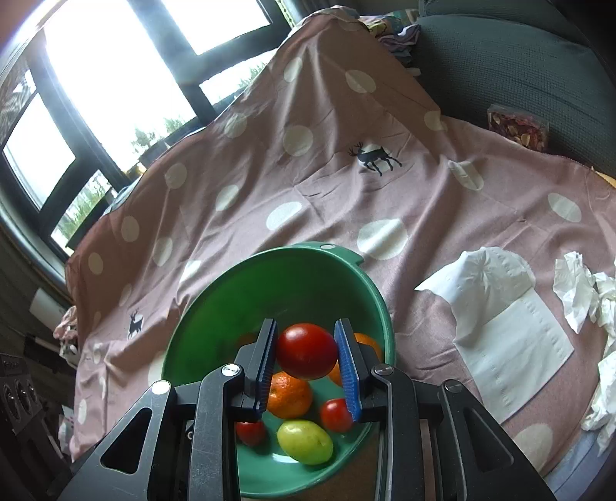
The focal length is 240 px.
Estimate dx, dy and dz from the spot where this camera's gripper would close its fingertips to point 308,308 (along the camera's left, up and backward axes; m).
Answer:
(0.000, -0.008, -0.107)

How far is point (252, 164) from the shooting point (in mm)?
484

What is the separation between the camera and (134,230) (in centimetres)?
51.3

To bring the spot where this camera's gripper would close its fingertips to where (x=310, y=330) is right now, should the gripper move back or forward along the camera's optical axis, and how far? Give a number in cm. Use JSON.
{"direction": "back", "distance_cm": 2.1}

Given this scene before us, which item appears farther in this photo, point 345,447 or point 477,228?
point 477,228

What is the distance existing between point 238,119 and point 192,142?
13.9 cm

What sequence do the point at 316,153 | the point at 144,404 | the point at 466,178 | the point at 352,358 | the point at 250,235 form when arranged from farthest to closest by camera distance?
the point at 316,153
the point at 250,235
the point at 466,178
the point at 352,358
the point at 144,404

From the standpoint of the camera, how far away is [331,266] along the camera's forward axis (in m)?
0.19

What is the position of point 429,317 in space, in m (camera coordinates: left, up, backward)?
(-0.111, -0.048, -0.192)

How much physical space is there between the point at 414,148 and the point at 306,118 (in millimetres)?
228

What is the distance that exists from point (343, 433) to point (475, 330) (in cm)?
13.6

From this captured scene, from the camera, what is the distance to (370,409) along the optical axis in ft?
0.22

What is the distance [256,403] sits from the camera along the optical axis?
0.227ft

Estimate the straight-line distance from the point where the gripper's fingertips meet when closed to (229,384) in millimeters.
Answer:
65

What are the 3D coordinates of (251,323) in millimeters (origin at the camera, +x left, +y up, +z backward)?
(62, -66, -253)

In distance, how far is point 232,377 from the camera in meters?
0.07

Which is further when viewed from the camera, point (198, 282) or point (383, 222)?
point (198, 282)

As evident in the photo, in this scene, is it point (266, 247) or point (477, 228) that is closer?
point (477, 228)

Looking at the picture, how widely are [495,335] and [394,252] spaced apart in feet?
0.47

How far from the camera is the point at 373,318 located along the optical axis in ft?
0.56

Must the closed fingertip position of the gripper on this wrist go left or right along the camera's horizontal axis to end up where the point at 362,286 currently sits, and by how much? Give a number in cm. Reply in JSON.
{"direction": "right", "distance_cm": 3.6}

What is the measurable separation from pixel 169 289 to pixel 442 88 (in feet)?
2.35

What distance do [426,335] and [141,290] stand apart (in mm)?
571

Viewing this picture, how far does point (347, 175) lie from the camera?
39.7 centimetres

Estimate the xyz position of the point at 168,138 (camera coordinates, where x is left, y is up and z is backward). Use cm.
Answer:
(75.4, 68.3, -99.6)

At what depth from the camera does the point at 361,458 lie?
134 millimetres

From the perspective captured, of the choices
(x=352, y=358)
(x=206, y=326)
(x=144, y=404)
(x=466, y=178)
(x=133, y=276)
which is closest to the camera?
(x=144, y=404)
